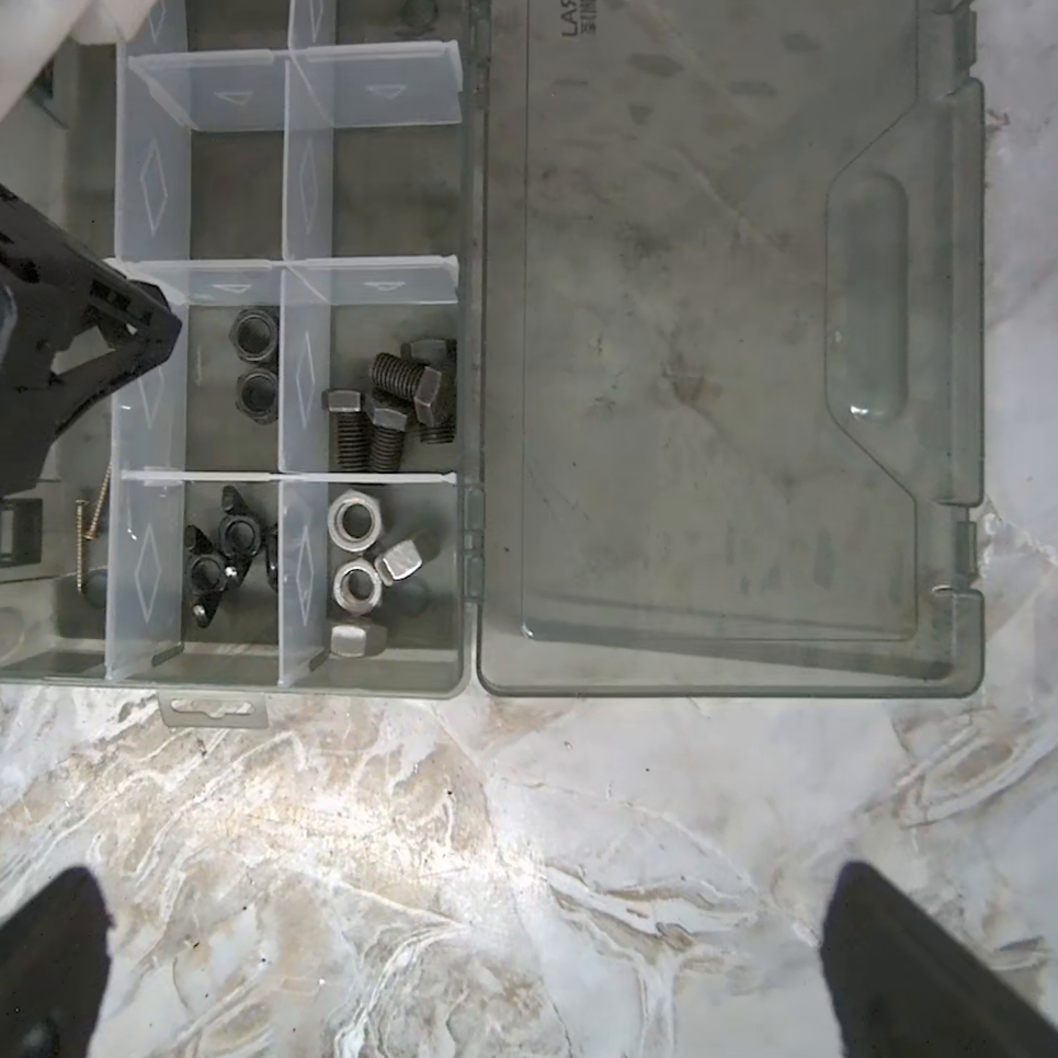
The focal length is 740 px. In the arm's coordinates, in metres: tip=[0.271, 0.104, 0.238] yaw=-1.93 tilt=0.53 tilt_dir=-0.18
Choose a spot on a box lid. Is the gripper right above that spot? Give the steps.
Box lid: pixel (736, 94)
Where the gripper would land: (516, 643)
Offset right in the image ≈ 0.094 m
Offset up in the image ≈ 0.218 m
Image right, in the arm's axes = (cos(yaw), sin(yaw)) = (cos(-1.93), sin(-1.93)) = (-0.352, -0.936)
Image up, in the arm's axes = (-sin(yaw), cos(yaw)) = (0.936, -0.352)
Move = offset right · image right + offset up · image up = 0.094 · (-0.352, -0.936) + 0.218 · (0.936, -0.352) = (0.171, -0.165) m
Target = tip + move = (0.271, 0.104) + (0.171, -0.165) = (0.442, -0.061) m
Distance to move = √(0.171² + (-0.165)²) = 0.238 m
Lined up (within 0.02 m)? 0.238 ≥ 0.02, so no
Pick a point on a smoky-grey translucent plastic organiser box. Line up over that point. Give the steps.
Smoky-grey translucent plastic organiser box: pixel (611, 145)
Where the gripper would land: (516, 643)
Offset right in the image ≈ 0.041 m
Offset up in the image ≈ 0.200 m
Image right, in the arm's axes = (cos(yaw), sin(yaw)) = (cos(-1.93), sin(-1.93)) = (-0.352, -0.936)
Image up, in the arm's axes = (-sin(yaw), cos(yaw)) = (0.936, -0.352)
Move = offset right · image right + offset up · image up = 0.041 · (-0.352, -0.936) + 0.200 · (0.936, -0.352) = (0.173, -0.109) m
Target = tip + move = (0.271, 0.104) + (0.173, -0.109) = (0.444, -0.005) m
Distance to move = √(0.173² + (-0.109)²) = 0.204 m
Lined up already (within 0.02 m)? 0.204 ≥ 0.02, so no
